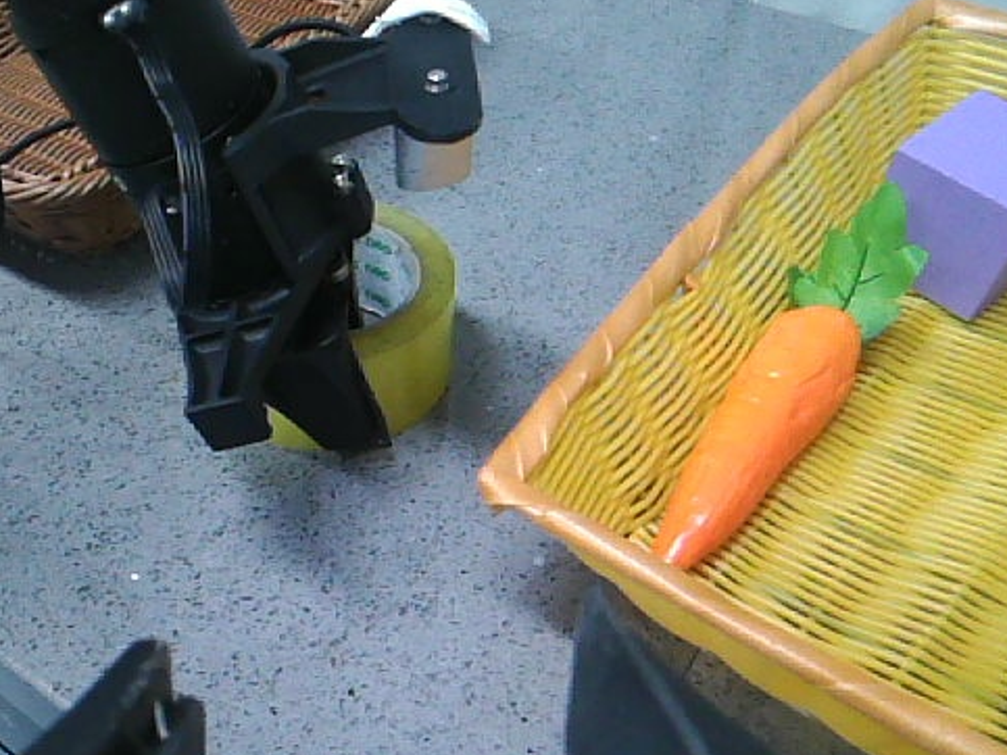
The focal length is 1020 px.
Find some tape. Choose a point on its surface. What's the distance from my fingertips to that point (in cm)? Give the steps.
Where the fingertips would meet: pixel (384, 708), depth ~ 11.7 cm
Tape: pixel (418, 334), depth ~ 38.6 cm
Ahead = object depth - fingertip depth = 38.6 - 11.7 = 26.9 cm
Right of the fingertips ~ 1.9 cm
Down from the fingertips ~ -6.6 cm
Straight-line distance = sqrt(ahead**2 + right**2 + down**2) = sqrt(26.9**2 + 1.9**2 + (-6.6)**2) = 27.8 cm
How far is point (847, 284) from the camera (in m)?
0.419
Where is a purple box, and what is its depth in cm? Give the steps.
Location: (970, 169)
Edges: (960, 103), (960, 315)
Span in pixels = 315 - 103 = 212 px
True span ~ 8.9 cm
Distance from the camera = focal length * true span / span in pixels = 1020 * 8.9 / 212 = 42.8 cm
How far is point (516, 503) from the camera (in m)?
0.304
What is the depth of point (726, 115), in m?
0.589
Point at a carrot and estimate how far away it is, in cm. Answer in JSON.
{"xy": [762, 420], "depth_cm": 36.9}
